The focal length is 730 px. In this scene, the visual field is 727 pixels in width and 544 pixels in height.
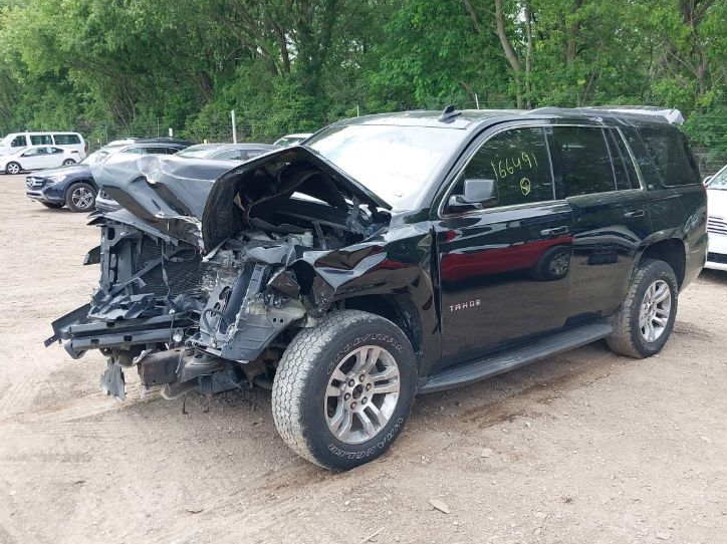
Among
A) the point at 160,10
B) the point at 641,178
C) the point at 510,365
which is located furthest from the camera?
the point at 160,10

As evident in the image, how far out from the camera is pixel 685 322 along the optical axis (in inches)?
285

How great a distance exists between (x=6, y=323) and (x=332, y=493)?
185 inches

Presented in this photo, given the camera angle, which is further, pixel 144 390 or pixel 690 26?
pixel 690 26

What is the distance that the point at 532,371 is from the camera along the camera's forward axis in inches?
226

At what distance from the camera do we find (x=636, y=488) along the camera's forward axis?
12.9 ft

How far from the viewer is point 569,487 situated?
3.94 m

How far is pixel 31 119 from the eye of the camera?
173ft

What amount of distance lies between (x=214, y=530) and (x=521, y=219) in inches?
105

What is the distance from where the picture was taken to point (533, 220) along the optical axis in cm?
483

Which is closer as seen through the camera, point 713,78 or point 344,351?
point 344,351

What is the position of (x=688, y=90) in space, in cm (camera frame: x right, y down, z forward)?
(722, -403, 1614)

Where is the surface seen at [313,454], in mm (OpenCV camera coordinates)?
(-262, 961, 3857)

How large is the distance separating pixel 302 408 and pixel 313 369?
20 centimetres

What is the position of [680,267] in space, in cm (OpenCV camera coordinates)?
(277, -4, 634)

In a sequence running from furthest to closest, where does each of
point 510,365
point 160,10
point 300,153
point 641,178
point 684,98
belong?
point 160,10
point 684,98
point 641,178
point 510,365
point 300,153

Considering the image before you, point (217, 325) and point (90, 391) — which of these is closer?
point (217, 325)

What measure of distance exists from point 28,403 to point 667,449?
13.9ft

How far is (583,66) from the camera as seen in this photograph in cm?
1808

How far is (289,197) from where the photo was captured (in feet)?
14.5

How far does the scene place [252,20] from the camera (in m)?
26.3

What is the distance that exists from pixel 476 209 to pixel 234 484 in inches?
84.5

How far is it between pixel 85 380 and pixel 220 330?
216 centimetres
